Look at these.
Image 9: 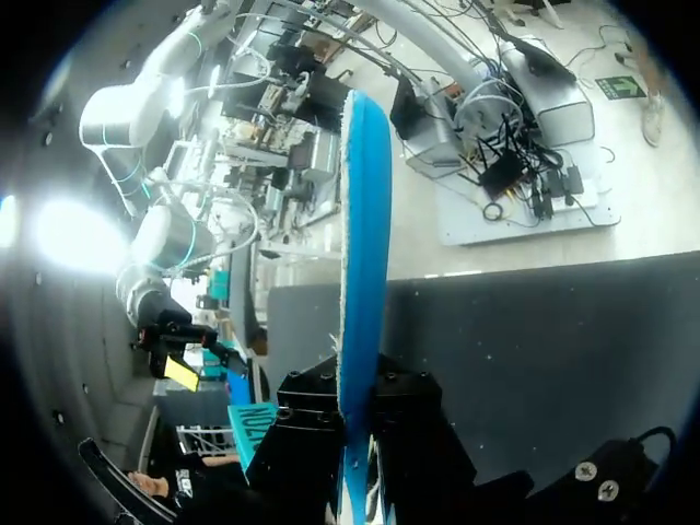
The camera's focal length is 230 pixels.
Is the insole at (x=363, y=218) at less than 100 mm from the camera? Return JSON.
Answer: {"value": true}
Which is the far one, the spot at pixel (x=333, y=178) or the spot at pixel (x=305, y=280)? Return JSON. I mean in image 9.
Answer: {"value": "spot at pixel (x=305, y=280)"}
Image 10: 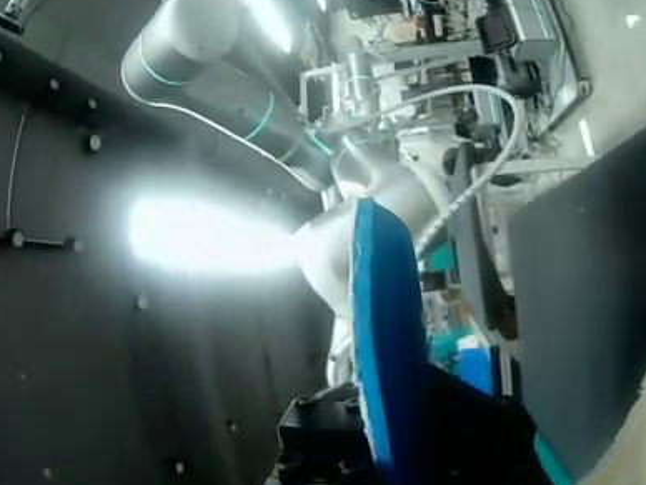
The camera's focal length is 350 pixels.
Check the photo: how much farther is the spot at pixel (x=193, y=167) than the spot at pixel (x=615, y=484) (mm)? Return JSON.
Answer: {"value_mm": 2641}
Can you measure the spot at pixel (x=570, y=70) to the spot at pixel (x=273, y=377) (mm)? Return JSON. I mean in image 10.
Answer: {"value_mm": 3629}
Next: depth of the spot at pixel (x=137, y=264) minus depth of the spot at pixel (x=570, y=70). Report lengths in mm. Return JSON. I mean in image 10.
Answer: {"value_mm": 1068}
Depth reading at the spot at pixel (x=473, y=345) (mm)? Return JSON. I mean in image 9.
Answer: {"value_mm": 174}
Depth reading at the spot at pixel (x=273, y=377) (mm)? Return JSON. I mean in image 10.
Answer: {"value_mm": 3523}
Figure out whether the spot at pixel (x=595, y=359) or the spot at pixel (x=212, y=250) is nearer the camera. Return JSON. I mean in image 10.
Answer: {"value": "spot at pixel (x=595, y=359)"}
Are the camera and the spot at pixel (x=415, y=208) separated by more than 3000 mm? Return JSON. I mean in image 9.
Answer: {"value": false}
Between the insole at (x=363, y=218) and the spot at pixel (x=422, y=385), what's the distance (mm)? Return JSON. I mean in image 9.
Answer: {"value_mm": 65}
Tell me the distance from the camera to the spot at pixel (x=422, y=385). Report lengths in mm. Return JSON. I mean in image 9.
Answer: {"value_mm": 78}
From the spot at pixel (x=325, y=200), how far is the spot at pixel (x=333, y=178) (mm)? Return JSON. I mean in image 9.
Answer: {"value_mm": 194}
